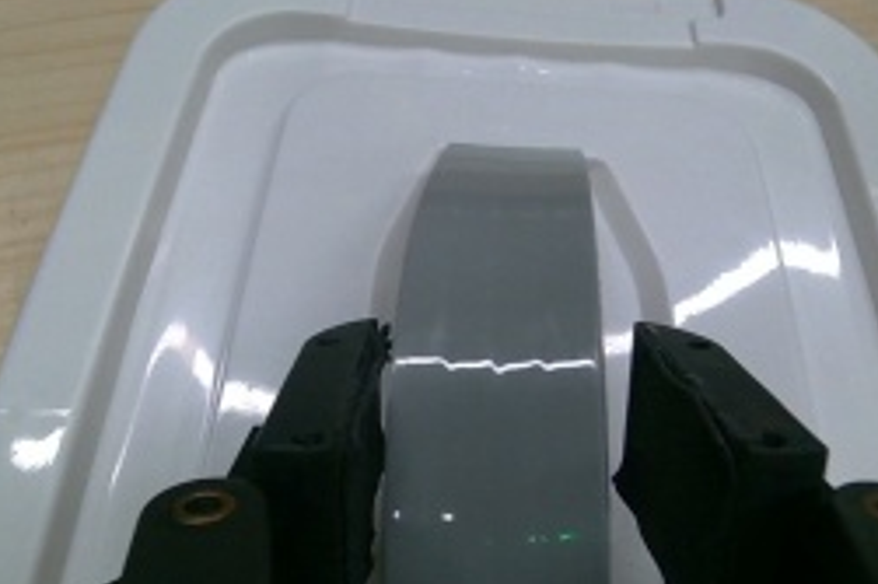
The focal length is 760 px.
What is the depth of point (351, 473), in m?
0.076
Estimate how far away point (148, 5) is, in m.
0.185
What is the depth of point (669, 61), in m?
0.174
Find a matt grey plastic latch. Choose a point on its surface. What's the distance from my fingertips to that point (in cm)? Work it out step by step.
Where the fingertips would meet: pixel (509, 400), depth ~ 11.4 cm
Matt grey plastic latch: pixel (498, 459), depth ~ 8.2 cm
Forward = object depth - fingertip depth = 8.2 - 11.4 = -3.2 cm
Right of the fingertips ~ -0.4 cm
Down from the fingertips ~ 0.4 cm
Total distance = sqrt(forward**2 + right**2 + down**2) = sqrt((-3.2)**2 + (-0.4)**2 + 0.4**2) = 3.2 cm
